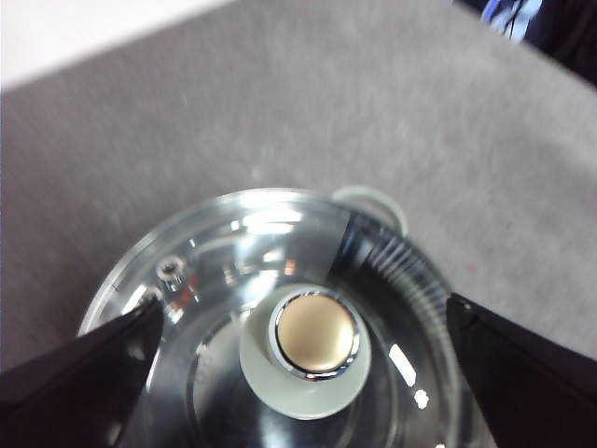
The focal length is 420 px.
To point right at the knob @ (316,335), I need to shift 0.6cm to the right and 5.3cm down.
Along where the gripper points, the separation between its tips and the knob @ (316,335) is 6.3cm.
